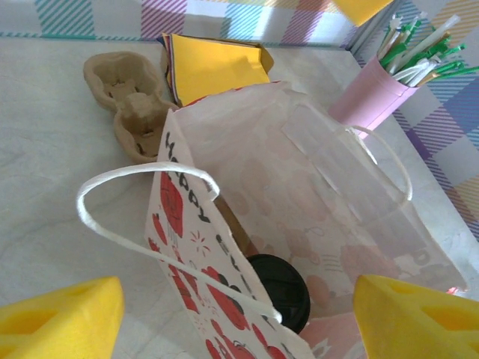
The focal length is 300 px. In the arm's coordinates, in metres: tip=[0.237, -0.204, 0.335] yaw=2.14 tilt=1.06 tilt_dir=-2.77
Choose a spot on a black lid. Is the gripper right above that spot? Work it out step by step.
Black lid: at (285, 286)
Where the gripper would land: (149, 346)
Offset right in the image ≈ 0.117 m
Offset up in the image ≈ 0.050 m
Image right, in the arm's axes = (cos(yaw), sin(yaw)) = (cos(2.14), sin(2.14)) = (-0.539, 0.842)
Image up, in the arm's axes = (-sin(yaw), cos(yaw)) = (-0.842, -0.539)
Move = offset right × image right + offset up × image up = 0.117 × (-0.539, 0.842) + 0.050 × (-0.842, -0.539) = (-0.105, 0.072) m
Target = tip + move = (0.237, -0.204) + (-0.105, 0.072) = (0.132, -0.132) m
Distance to move = √((-0.105)² + 0.072²) = 0.127 m
Lined up (within 0.02 m)? 0.127 ≥ 0.02, so no
